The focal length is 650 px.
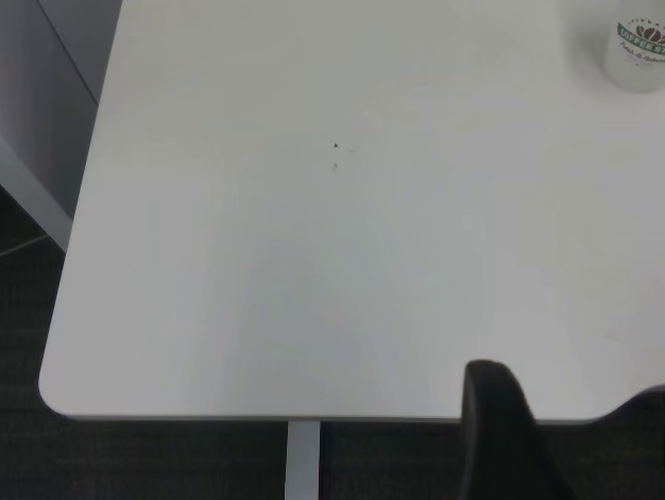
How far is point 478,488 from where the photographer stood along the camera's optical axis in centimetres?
8.3

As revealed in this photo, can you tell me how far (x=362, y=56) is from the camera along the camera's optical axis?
609 mm

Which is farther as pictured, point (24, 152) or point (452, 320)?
point (24, 152)

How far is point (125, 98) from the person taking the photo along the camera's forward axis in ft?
1.973

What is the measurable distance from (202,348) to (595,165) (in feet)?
1.155

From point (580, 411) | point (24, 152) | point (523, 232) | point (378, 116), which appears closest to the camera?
point (580, 411)

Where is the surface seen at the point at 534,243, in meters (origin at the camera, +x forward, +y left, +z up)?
(0.515, -0.160, 0.005)

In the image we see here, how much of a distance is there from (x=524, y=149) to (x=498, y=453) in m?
0.497

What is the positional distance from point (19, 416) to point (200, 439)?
14.24 inches

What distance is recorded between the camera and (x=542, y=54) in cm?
59.9

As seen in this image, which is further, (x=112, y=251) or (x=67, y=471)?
(x=67, y=471)

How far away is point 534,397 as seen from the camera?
1.511 ft

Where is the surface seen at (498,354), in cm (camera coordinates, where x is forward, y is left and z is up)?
(47.6, -12.2, -7.7)

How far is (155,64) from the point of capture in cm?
61.8

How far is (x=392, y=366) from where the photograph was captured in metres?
0.475

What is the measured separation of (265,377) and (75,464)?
36.57 inches

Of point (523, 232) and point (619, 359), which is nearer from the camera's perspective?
point (619, 359)

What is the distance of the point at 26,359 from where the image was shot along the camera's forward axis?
134.1 cm

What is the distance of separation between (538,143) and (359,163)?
153 millimetres

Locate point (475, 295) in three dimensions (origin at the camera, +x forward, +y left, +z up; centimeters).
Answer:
(49.8, -11.0, -3.5)

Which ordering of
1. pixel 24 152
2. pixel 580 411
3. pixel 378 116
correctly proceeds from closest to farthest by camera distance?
pixel 580 411 < pixel 378 116 < pixel 24 152

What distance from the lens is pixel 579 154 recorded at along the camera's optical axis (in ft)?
1.803

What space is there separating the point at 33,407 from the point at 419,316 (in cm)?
106.5
